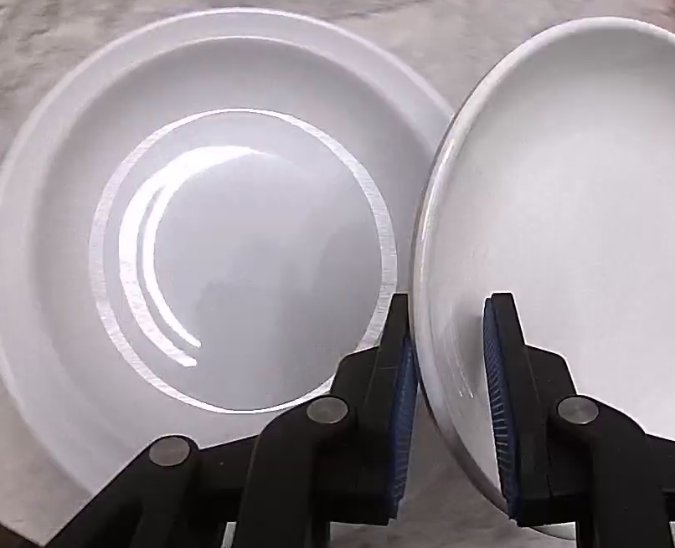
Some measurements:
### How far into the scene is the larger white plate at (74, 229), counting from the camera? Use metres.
It's about 0.201m away.

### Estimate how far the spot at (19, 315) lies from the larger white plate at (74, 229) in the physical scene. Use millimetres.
About 45mm apart.

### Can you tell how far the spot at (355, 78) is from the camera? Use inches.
That's 8.1in.

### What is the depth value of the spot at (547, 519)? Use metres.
The depth is 0.065m.

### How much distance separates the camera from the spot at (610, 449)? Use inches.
2.5in or so.

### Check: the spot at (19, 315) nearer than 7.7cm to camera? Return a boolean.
false

